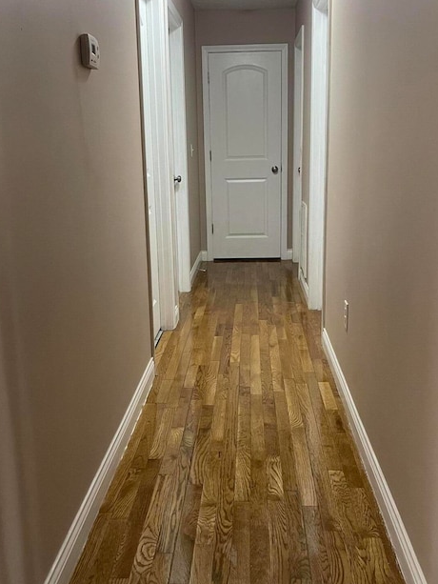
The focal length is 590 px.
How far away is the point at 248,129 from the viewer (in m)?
5.68

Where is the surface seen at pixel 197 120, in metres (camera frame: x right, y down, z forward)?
(-0.21, -1.64, 5.63)

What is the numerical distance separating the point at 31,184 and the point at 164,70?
7.65 feet

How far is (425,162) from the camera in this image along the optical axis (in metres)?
1.46

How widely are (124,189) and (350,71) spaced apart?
1.08 m

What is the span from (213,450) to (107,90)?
4.75 ft

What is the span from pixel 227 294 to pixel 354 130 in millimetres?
2461

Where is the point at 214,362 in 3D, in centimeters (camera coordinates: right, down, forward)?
(-2, 39, 332)

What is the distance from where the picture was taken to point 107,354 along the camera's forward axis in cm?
216

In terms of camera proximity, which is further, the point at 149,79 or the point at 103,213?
the point at 149,79

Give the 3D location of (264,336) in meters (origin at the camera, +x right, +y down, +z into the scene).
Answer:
(0.28, 0.28, 3.70)

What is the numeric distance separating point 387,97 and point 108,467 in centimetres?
157

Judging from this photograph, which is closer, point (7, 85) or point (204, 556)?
point (7, 85)

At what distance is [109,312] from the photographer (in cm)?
219

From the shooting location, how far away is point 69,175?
67.7 inches

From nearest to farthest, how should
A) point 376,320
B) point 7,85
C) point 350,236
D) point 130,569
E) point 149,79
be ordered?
1. point 7,85
2. point 130,569
3. point 376,320
4. point 350,236
5. point 149,79

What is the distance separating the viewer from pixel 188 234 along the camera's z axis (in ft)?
16.0

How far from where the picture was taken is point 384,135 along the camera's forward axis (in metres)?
1.89

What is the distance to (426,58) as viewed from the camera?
1.45 metres

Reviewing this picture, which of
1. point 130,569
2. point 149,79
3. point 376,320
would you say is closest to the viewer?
point 130,569

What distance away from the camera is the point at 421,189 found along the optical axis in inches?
59.0

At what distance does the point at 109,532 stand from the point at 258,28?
4.84 metres
